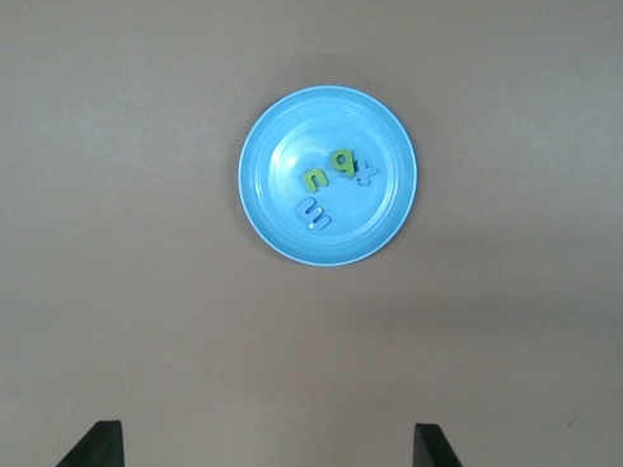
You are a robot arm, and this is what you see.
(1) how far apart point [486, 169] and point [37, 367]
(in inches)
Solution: 23.9 in
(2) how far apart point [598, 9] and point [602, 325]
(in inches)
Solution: 14.3 in
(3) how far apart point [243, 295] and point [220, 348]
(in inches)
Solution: 2.9 in
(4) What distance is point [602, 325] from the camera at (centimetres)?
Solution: 60.4 cm
